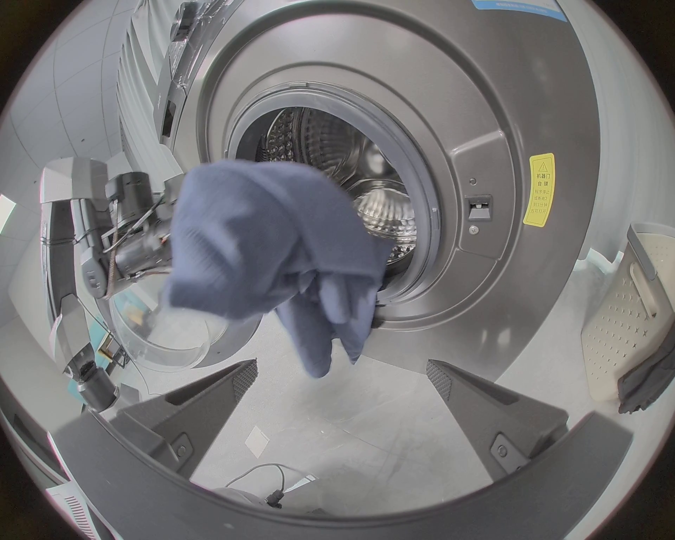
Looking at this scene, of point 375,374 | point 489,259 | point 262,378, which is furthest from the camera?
point 262,378

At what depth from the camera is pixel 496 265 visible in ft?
0.450

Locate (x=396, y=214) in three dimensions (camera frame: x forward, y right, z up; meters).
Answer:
(0.478, 0.162, 0.149)

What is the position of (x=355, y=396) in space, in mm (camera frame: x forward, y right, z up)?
(457, 51, -367)

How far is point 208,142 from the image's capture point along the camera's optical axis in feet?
0.699

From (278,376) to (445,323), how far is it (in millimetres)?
617

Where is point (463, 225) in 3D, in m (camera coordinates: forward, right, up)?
(0.137, 0.108, 0.037)

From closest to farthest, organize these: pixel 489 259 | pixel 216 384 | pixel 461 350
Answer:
pixel 216 384 < pixel 489 259 < pixel 461 350

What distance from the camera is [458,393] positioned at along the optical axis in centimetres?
6.3

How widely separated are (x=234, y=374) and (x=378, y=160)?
0.467 metres

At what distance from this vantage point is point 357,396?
455mm

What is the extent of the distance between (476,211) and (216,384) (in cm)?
19.7

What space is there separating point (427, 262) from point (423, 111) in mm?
138

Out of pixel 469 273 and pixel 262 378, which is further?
pixel 262 378

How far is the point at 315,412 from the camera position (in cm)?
45.6

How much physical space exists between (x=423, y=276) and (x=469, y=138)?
0.146 meters

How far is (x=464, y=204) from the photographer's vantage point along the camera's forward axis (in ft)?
0.408

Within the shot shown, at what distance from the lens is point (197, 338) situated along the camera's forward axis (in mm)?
378

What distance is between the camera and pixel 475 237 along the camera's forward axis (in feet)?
0.446

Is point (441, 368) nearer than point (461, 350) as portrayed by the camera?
Yes

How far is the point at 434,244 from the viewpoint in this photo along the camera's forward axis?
161 millimetres

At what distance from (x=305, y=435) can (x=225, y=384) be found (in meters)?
0.552

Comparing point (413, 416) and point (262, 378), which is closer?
point (413, 416)
